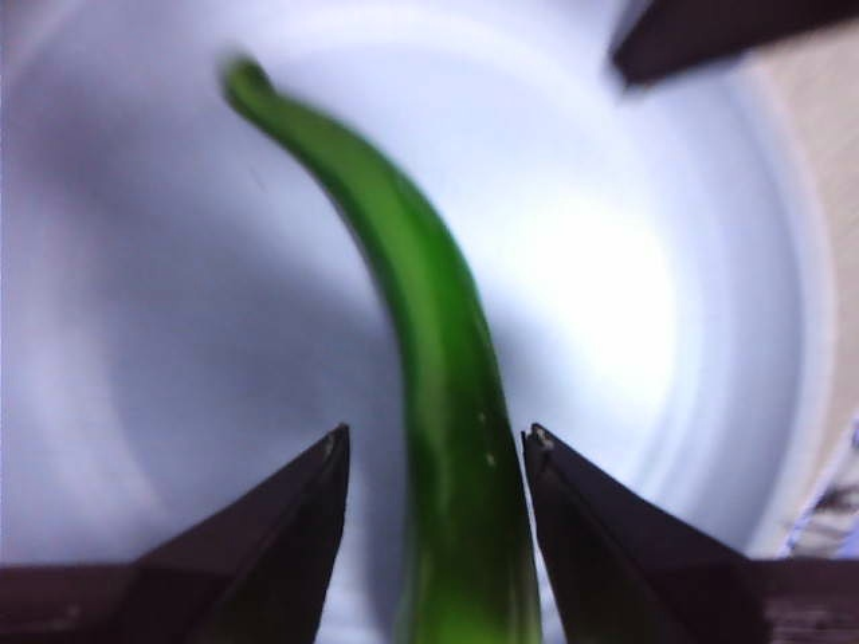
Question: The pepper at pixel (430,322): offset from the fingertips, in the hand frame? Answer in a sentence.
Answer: Reaching the pepper at pixel (430,322) means the fingers travel 0.1 inches left, 0.6 inches up and 1.5 inches forward.

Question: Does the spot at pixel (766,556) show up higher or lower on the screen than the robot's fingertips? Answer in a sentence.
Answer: In the picture, the spot at pixel (766,556) appears lower than the robot's fingertips.

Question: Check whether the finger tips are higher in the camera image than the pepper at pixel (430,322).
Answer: No.

